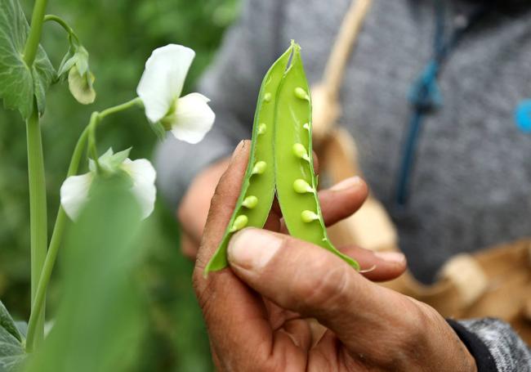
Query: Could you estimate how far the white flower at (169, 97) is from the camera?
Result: 31.9 cm
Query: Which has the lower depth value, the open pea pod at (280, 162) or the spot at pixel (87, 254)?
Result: the spot at pixel (87, 254)
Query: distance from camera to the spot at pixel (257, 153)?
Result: 36.0 cm
